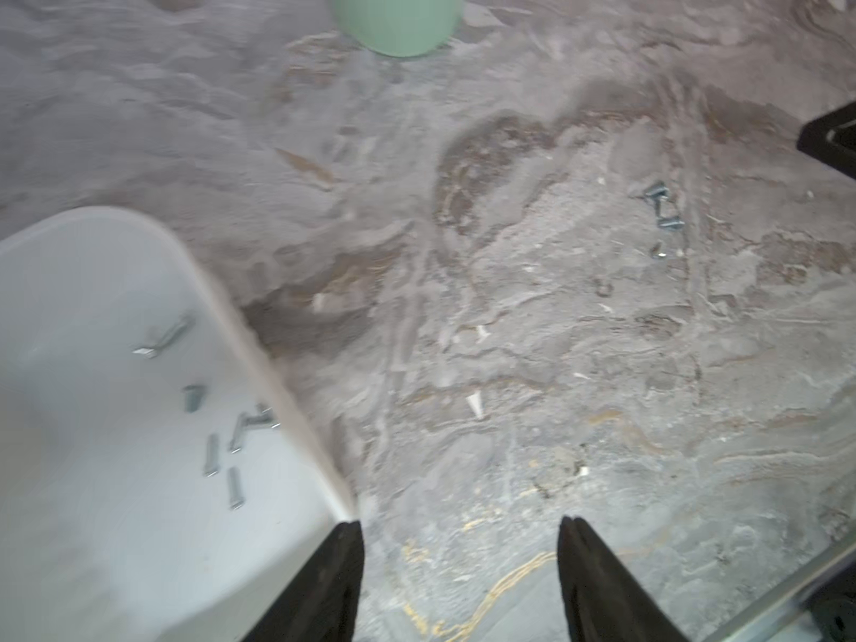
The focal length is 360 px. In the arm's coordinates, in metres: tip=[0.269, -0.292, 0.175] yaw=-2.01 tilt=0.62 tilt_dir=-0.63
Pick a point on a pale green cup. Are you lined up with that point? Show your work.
Pale green cup: pixel (399, 28)
Spot straight below the gripper: (430, 437)
Gap right in the picture ≈ -0.024 m
Gap up in the picture ≈ 0.267 m
Picture right, in the arm's axes = (cos(yaw), sin(yaw)) = (cos(-2.01), sin(-2.01)) = (-0.425, -0.905)
Picture up, in the arm's axes = (-sin(yaw), cos(yaw)) = (0.905, -0.425)
Move = gap right × picture right + gap up × picture up = -0.024 × (-0.425, -0.905) + 0.267 × (0.905, -0.425) = (0.252, -0.092) m
Target = tip + move = (0.269, -0.292) + (0.252, -0.092) = (0.521, -0.384) m
Distance to move = √(0.252² + (-0.092)²) = 0.268 m
Lined up (within 0.02 m)? 0.268 ≥ 0.02, so no
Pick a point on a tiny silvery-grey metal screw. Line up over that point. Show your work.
Tiny silvery-grey metal screw: pixel (231, 471)
Spot straight below the gripper: (430, 437)
Gap right in the picture ≈ -0.127 m
Gap up in the picture ≈ -0.017 m
Picture right, in the arm's axes = (cos(yaw), sin(yaw)) = (cos(-2.01), sin(-2.01)) = (-0.425, -0.905)
Picture up, in the arm's axes = (-sin(yaw), cos(yaw)) = (0.905, -0.425)
Move = gap right × picture right + gap up × picture up = -0.127 × (-0.425, -0.905) + (-0.017) × (0.905, -0.425) = (0.039, 0.122) m
Target = tip + move = (0.269, -0.292) + (0.039, 0.122) = (0.308, -0.170) m
Distance to move = √(0.039² + 0.122²) = 0.128 m
Lined up before the move (within 0.02 m)? 0.128 ≥ 0.02, so no
